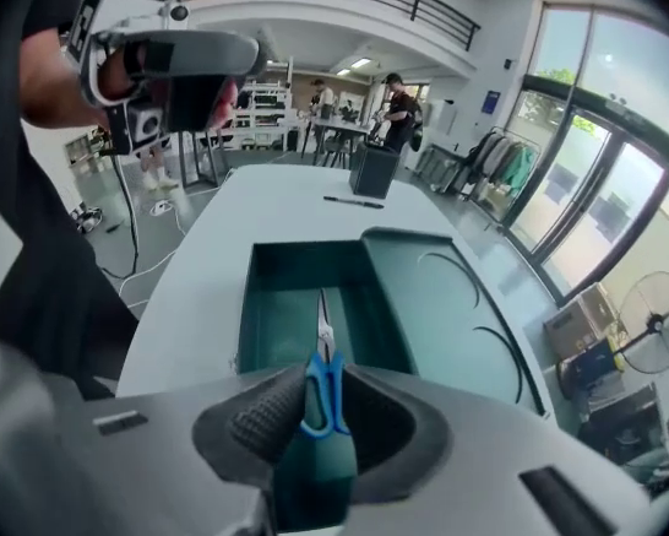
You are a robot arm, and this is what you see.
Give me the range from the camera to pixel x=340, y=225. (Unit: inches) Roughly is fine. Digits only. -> 14
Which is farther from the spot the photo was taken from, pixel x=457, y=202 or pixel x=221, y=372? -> pixel x=457, y=202
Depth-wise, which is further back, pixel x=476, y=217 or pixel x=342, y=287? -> pixel x=476, y=217
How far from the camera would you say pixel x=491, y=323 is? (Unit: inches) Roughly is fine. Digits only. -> 7
